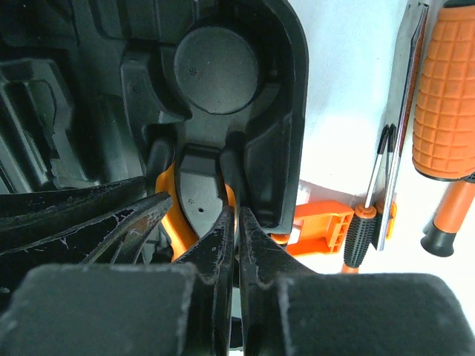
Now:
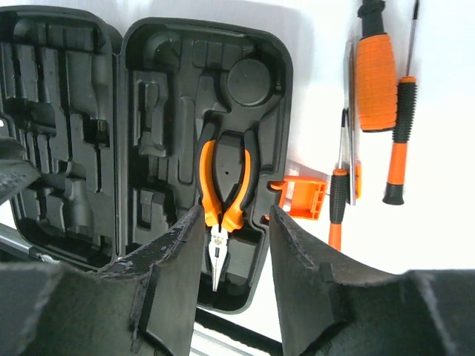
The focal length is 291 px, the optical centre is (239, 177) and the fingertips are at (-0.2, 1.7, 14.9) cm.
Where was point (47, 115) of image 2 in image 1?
out of view
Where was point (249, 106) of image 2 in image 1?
[222, 114]
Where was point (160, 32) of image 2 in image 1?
out of view
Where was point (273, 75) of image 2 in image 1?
[262, 52]
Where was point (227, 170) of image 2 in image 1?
[201, 207]
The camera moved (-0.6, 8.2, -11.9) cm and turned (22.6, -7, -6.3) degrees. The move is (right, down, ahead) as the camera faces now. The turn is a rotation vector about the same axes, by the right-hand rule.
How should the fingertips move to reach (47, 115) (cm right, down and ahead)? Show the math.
Same point in image 1: out of view, so can't triangulate
Depth ≈ 29.9 cm
Right of the camera ≈ -20.0 cm
Down from the camera ≈ -6.5 cm
Offset = (right, down, depth) - fingertips = (-20.0, -6.5, 29.9) - (-0.2, 1.7, 14.9) = (-19.8, -8.2, 15.0) cm
If I closed now, would that point be between the fingertips? no
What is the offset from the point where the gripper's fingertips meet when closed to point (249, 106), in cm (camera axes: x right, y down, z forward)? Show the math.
Same point in image 1: (222, 114)
Lens distortion: small
Corrected for the turn = (222, 114) rotated by (-22.6, 7, 6.3) degrees = (259, 231)
Parallax in y = 231 - 106 = 125 px
Pixels from centre = 231 - 177 = 54 px
Depth = (focal length × move down - pixels from centre × move ahead) / parallax = (291 × 8.2 - 54 × (-11.9)) / 125 = (2386.2 - (-642.6)) / 125 = 3028.8 / 125 = 24.2 cm
Right of the camera = (x - centre x) × depth / focal length = (249 - 239) × 24.2 / 291 = 0.8 cm
Down from the camera = (y - centre y) × depth / focal length = (106 - 177) × 24.2 / 291 = -5.9 cm
Offset = (right, down, depth) - fingertips = (0.8, -5.9, 24.2) - (-0.2, 1.7, 14.9) = (1.0, -7.6, 9.3) cm
If I closed now, would that point be between the fingertips? no
